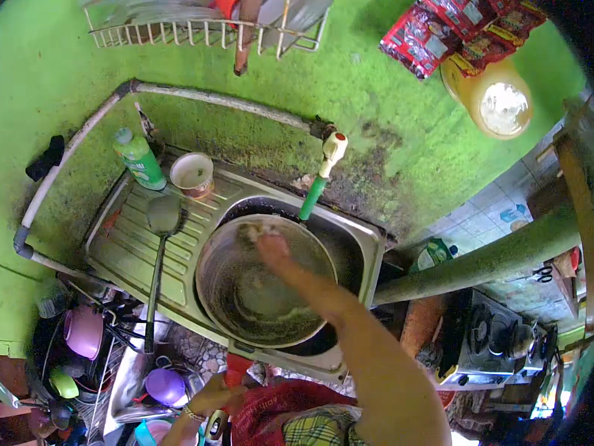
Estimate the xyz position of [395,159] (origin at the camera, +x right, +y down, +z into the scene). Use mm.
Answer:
(183, -116, 383)

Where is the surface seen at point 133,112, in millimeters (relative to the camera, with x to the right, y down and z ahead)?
(-426, -307, 442)

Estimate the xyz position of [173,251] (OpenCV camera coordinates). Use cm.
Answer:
(-28.7, 6.5, 47.2)

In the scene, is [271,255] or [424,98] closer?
[424,98]

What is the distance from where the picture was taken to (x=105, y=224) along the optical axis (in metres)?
0.442

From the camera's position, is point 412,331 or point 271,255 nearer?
point 271,255

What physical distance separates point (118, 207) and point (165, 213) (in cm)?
15.2

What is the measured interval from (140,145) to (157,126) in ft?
0.651

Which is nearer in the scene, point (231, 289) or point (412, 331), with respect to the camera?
point (231, 289)

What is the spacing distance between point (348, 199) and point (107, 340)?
68.6 centimetres

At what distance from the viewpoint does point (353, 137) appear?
0.380m

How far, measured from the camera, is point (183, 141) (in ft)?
1.771

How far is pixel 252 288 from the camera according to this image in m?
0.570

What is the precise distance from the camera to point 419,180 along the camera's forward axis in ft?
1.329

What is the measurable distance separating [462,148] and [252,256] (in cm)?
55.9

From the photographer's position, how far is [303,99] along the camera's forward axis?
0.337 m

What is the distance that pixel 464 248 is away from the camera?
2.003 feet

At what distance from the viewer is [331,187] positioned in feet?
1.697

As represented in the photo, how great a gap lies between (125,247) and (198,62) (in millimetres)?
451

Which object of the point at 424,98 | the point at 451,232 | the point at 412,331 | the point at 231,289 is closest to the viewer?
the point at 424,98

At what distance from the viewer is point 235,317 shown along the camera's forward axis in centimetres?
49.5

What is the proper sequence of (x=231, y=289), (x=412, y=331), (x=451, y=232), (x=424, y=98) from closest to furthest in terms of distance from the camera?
(x=424, y=98) → (x=231, y=289) → (x=451, y=232) → (x=412, y=331)

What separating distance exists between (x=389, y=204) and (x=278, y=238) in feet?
0.914
